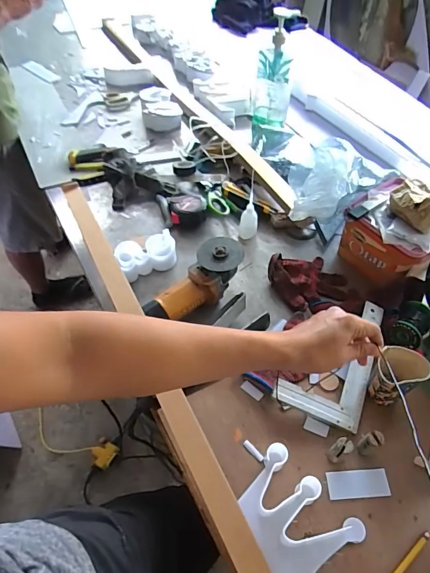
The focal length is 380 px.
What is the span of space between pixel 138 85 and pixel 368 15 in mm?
1623

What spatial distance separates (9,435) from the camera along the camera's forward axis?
123.3 centimetres

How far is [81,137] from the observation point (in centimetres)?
111.7

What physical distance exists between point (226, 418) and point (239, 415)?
21 mm

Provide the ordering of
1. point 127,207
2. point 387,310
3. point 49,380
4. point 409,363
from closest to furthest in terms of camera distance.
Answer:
point 49,380 < point 409,363 < point 387,310 < point 127,207

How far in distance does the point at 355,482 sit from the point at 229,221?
24.19 inches

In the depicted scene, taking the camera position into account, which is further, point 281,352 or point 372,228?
point 372,228

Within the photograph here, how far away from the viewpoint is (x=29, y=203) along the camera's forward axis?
3.857ft

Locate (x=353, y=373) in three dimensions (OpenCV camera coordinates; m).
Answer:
(0.238, 0.154, 0.613)

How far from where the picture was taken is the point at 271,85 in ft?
3.483

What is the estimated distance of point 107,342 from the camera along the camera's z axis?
1.207 feet

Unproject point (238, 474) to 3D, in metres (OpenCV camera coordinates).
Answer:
(0.037, 0.286, 0.532)

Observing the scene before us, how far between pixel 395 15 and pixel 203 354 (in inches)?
93.07

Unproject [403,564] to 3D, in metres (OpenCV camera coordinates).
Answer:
(0.255, 0.380, 0.444)

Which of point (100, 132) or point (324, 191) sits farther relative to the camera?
point (100, 132)

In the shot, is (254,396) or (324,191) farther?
(324,191)

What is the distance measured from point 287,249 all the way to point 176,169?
0.349m

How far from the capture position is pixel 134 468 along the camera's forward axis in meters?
1.192

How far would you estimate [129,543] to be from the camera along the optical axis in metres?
0.474

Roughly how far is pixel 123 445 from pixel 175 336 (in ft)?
3.253

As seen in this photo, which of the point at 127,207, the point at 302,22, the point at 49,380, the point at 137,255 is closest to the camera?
the point at 49,380

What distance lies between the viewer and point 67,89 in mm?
1228

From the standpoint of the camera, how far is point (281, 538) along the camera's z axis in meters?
0.466
